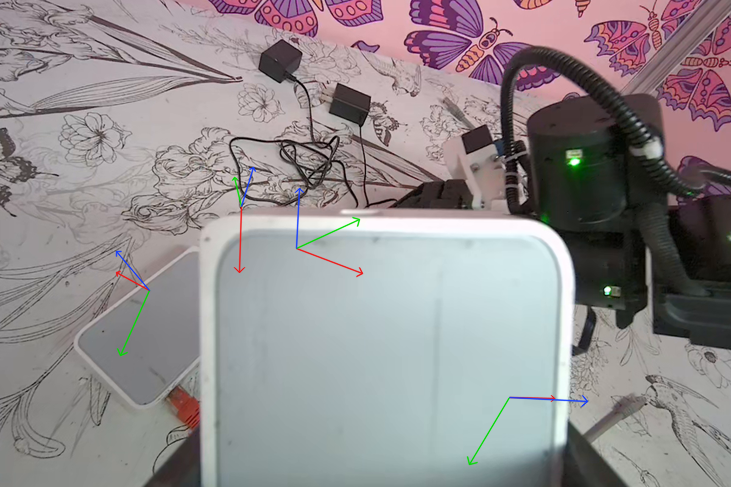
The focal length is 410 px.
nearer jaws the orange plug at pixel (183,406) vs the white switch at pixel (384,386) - the white switch
